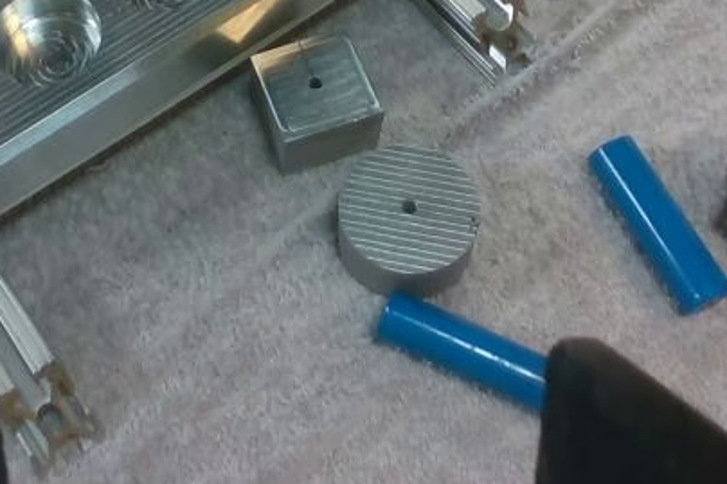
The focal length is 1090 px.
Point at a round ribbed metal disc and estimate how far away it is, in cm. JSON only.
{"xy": [409, 200], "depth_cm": 38.2}
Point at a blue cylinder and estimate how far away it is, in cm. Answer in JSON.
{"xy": [657, 222], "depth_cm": 38.7}
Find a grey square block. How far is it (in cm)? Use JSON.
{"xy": [317, 101], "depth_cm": 40.3}
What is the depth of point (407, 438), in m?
0.370
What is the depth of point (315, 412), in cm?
37.6
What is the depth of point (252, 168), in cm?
42.3
